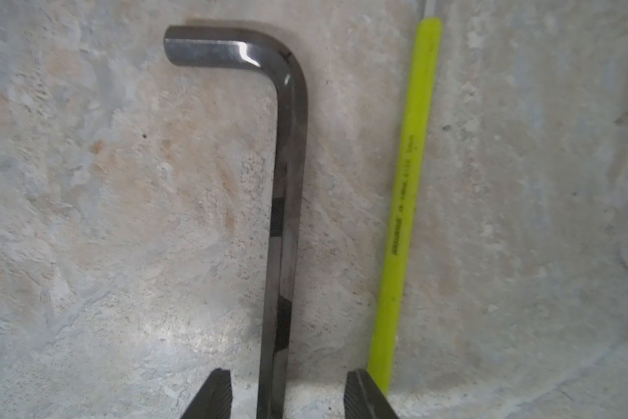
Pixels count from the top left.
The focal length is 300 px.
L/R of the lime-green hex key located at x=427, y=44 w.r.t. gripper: Right
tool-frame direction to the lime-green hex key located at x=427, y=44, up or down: Up
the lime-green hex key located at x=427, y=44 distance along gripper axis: 5 centimeters
